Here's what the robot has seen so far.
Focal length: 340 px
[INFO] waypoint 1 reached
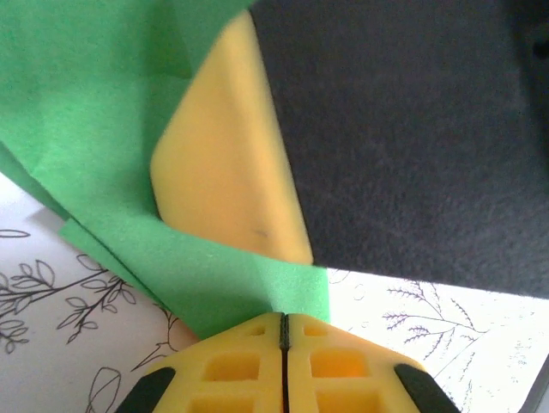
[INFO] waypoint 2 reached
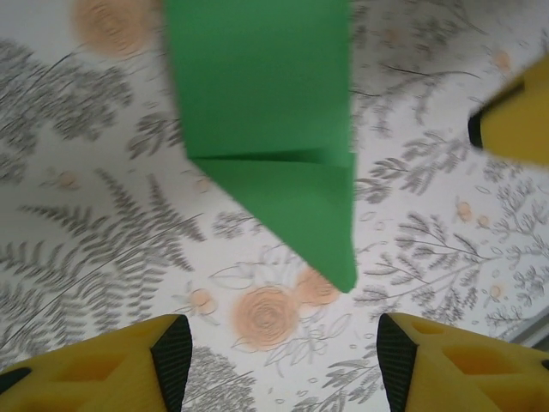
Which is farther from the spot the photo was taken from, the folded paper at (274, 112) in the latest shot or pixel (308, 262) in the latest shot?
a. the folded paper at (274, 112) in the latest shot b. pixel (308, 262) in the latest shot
b
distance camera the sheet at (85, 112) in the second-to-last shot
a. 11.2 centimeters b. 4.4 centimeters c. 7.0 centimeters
c
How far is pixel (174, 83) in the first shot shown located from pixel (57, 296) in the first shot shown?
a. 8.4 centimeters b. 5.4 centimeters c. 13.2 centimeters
b
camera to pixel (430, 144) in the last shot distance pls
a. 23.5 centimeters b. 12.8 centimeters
a
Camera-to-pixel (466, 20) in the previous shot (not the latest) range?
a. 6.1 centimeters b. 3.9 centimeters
b
